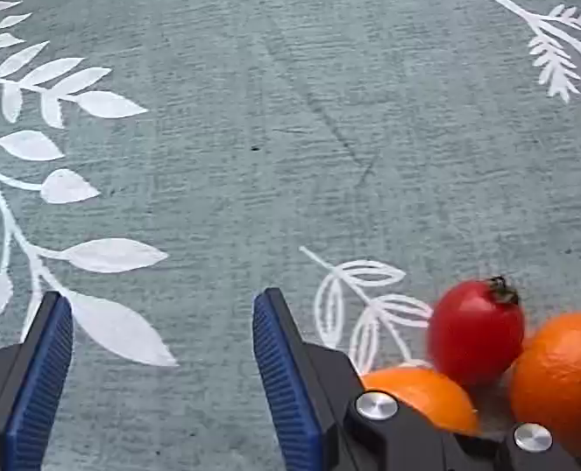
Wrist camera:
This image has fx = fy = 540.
Say the depth of the spot at pixel column 308, row 253. Use inches. Number only. -> 7.3
Less than 10 inches from the camera: is that where the spot at pixel column 510, row 90 is? -> yes
How far does the spot at pixel column 258, row 240 lie from the point of view of this shot (inches)? Number only. -> 7.5
The spot at pixel column 223, row 400 is how far from the camera (inches)? Number only. -> 6.3
Is the distance from the camera to the spot at pixel column 318, row 439 greater than the distance to the spot at pixel column 561, row 238? -> no
What is the direct line distance between the spot at pixel column 258, row 240 and the spot at pixel column 308, row 253 (inches)? Number only. -> 0.8
I want to know how far the spot at pixel column 578, row 158 is from the camera. Use inches. Number only. -> 7.4
What's the length of the vector from the spot at pixel column 561, row 238 to the spot at pixel column 510, row 90 (inches)? Number only. -> 2.9
